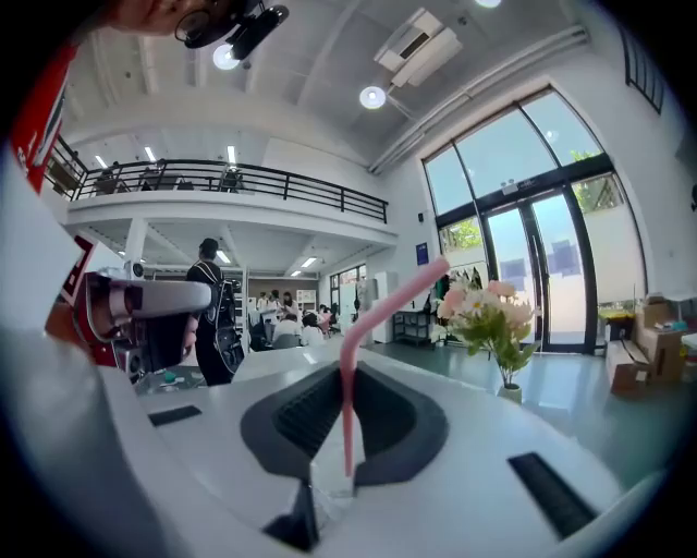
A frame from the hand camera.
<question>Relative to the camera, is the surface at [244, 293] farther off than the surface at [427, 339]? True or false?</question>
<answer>False</answer>
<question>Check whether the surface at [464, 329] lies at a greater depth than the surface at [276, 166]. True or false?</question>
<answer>False</answer>
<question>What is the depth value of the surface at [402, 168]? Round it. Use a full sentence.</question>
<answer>The picture puts the surface at [402, 168] at a depth of 3.6 m.</answer>
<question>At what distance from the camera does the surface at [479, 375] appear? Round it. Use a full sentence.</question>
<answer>From where the picture was taken, the surface at [479, 375] is about 1.5 m away.</answer>
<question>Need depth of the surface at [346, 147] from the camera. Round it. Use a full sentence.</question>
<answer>From the viewpoint of this photo, the surface at [346, 147] is 3.7 m away.</answer>
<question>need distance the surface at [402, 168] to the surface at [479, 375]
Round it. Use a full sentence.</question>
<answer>The surface at [402, 168] and the surface at [479, 375] sit about 4.5 m from each other.</answer>
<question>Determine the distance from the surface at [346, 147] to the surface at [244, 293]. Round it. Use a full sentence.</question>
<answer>Between the surface at [346, 147] and the surface at [244, 293], the distance is 4.3 m.</answer>
